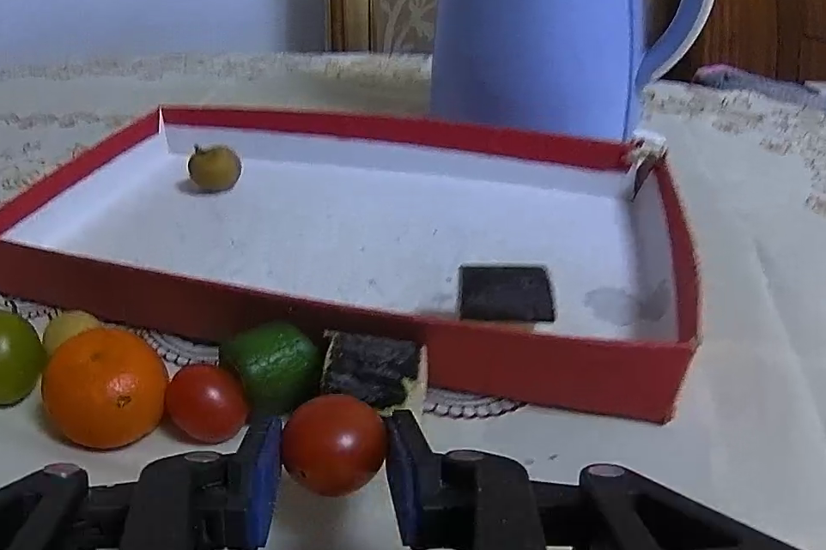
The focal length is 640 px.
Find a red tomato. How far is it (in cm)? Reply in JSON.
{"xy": [336, 444], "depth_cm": 13.0}
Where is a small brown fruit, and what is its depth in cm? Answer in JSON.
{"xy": [215, 167], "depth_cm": 35.8}
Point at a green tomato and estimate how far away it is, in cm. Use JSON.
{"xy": [3, 359], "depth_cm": 21.3}
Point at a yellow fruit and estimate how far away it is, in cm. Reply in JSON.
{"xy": [69, 329], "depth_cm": 22.7}
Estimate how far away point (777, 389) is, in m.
0.212
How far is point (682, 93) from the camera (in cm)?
58.1
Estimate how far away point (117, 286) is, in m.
0.250
